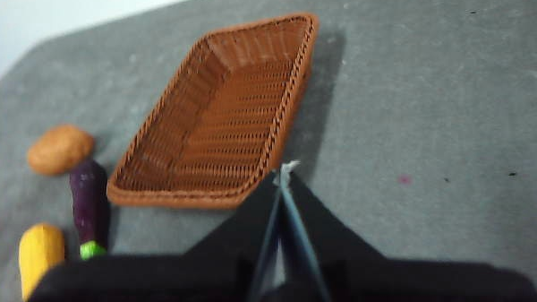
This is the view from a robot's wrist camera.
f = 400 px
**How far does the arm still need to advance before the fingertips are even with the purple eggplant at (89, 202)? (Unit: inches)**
Close to 11 inches.

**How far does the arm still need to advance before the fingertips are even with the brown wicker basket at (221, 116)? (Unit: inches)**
Close to 15 inches.

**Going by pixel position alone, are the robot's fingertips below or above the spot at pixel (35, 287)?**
The robot's fingertips appear above the spot at pixel (35, 287) in the picture.

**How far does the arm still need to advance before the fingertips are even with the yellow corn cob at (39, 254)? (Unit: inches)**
Close to 9 inches.

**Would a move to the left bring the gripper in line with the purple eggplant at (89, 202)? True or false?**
True

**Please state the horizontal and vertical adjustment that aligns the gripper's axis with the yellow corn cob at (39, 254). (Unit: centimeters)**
Move the gripper 27 centimeters left and 24 centimeters down.

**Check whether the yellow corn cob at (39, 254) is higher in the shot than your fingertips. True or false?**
False.

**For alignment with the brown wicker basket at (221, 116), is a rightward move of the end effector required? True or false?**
False

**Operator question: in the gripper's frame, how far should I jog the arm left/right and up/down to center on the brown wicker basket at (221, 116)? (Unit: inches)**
You'd move 3 inches left and 6 inches down.

